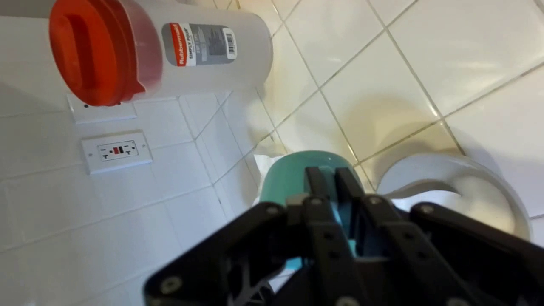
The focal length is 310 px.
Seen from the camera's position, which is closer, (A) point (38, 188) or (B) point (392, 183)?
(B) point (392, 183)

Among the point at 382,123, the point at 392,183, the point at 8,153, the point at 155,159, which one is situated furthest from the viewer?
the point at 155,159

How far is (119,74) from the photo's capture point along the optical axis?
0.318m

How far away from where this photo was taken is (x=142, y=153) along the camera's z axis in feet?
2.016

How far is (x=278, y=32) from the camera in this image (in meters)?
0.447

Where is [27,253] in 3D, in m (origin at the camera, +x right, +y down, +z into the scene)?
(-0.361, 0.147, 0.458)

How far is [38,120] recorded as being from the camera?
539 mm

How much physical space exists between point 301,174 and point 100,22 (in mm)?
256

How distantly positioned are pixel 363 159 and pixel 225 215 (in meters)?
0.371

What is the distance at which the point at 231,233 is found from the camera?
0.347 feet

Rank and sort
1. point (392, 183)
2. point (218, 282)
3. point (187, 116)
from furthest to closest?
point (187, 116) → point (392, 183) → point (218, 282)

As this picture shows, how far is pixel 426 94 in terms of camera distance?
313mm

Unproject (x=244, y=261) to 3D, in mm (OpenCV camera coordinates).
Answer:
(-9, 35, 101)

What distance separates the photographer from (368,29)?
344 mm

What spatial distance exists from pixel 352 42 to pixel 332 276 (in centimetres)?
33.5

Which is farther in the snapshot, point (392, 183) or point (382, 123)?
point (382, 123)

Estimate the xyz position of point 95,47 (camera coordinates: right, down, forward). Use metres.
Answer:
(-0.180, -0.108, 0.317)

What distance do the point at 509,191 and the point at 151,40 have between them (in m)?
0.355

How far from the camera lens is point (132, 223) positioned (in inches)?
21.75

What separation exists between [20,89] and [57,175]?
0.561 feet

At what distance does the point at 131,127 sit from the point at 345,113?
0.446 meters

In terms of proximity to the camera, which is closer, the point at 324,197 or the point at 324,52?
the point at 324,197

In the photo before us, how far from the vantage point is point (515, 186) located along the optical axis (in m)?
0.272
